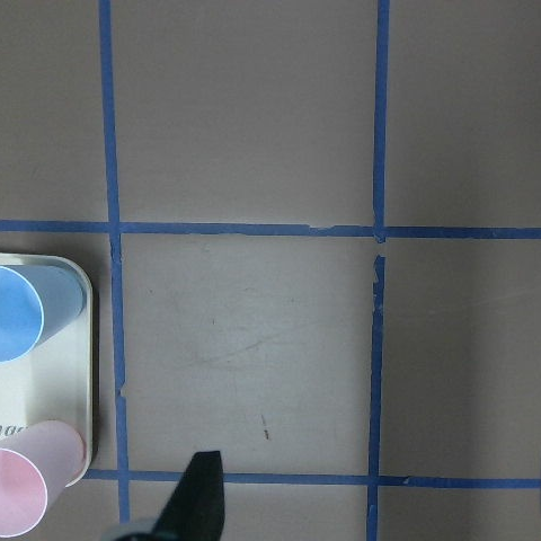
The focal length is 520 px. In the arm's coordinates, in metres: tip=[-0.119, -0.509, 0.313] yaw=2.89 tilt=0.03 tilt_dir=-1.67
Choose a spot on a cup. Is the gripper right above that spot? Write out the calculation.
Cup: pixel (54, 462)
Going straight down, the gripper lands at: (357, 305)
Error right in the picture ≈ -0.257 m
Error up in the picture ≈ -0.121 m
Picture right, in the arm's axes = (cos(yaw), sin(yaw)) = (cos(2.89), sin(2.89)) = (-0.969, 0.249)
Picture up, in the arm's axes = (-sin(yaw), cos(yaw)) = (-0.249, -0.969)
Move = error right × picture right + error up × picture up = -0.257 × (-0.969, 0.249) + (-0.121) × (-0.249, -0.969) = (0.279, 0.053) m
Goal = tip + move = (-0.119, -0.509) + (0.279, 0.053) = (0.160, -0.456) m
Distance to move = √(0.279² + 0.053²) = 0.284 m
Lined up (within 0.02 m)? 0.284 ≥ 0.02, so no
